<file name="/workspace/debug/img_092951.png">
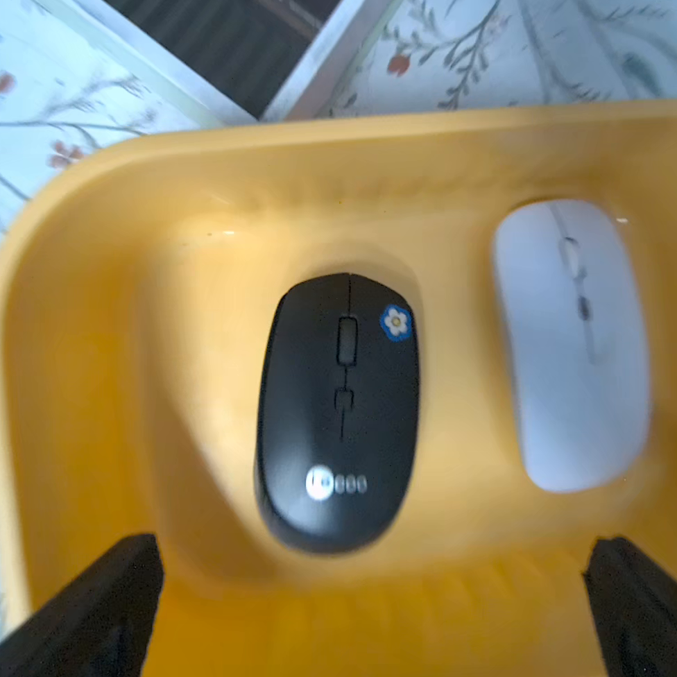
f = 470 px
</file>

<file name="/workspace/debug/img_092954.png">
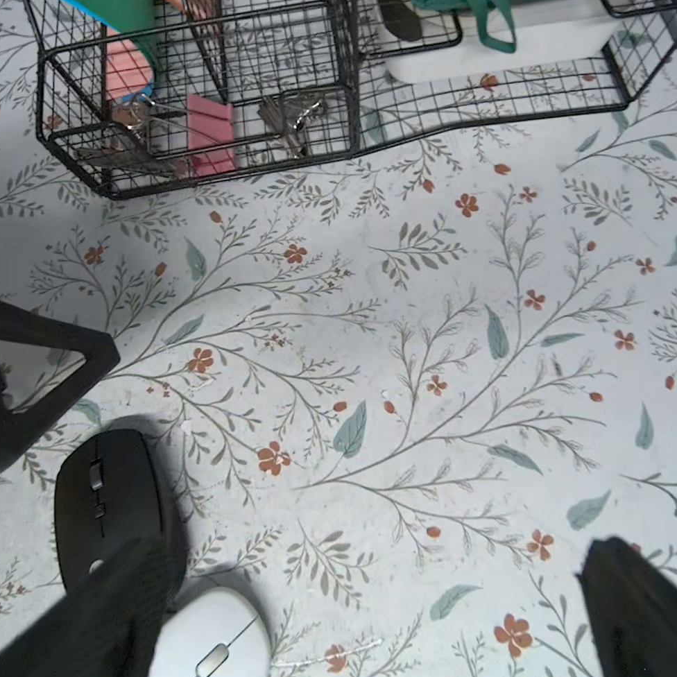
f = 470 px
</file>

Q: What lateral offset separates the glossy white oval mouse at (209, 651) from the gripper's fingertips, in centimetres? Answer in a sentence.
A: The lateral move that lines the hand up with the glossy white oval mouse at (209, 651) is 8.9 centimetres to the left.
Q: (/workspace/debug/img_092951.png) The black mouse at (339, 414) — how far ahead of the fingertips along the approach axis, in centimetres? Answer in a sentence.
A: The forward distance from the fingertips along the approach axis to the black mouse at (339, 414) is 6.2 centimetres.
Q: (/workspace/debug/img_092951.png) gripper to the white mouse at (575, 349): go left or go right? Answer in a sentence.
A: The white mouse at (575, 349) is positioned to the gripper's right.
